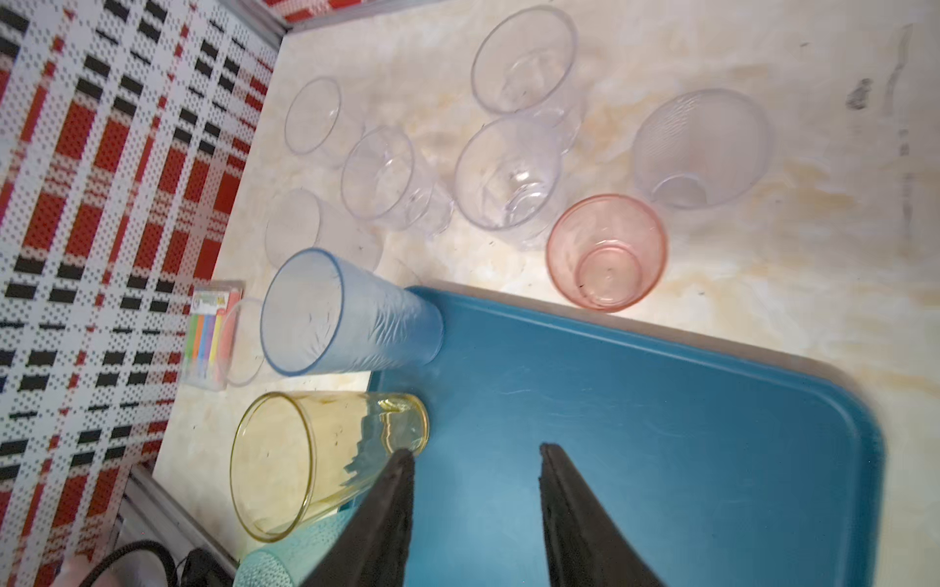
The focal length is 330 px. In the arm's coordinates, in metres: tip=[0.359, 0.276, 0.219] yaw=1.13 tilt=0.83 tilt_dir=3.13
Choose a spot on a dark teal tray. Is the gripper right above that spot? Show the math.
Dark teal tray: at (726, 453)
Spot straight below the gripper: (576, 420)
Offset right in the picture ≈ 0.099 m
Offset up in the picture ≈ -0.016 m
Picture right, in the arm's axes = (cos(yaw), sin(yaw)) = (cos(1.13), sin(1.13)) = (0.427, 0.904)
Picture up, in the arm's axes = (-sin(yaw), cos(yaw)) = (-0.904, 0.427)
Move = offset right × picture right + offset up × picture up = 0.099 × (0.427, 0.904) + (-0.016) × (-0.904, 0.427) = (0.057, 0.083) m
New position = tip + move = (0.359, 0.276) + (0.057, 0.083) = (0.416, 0.359) m
Length of the move = √(0.057² + 0.083²) = 0.101 m
Lined up (within 0.02 m)? 0.101 ≥ 0.02, so no
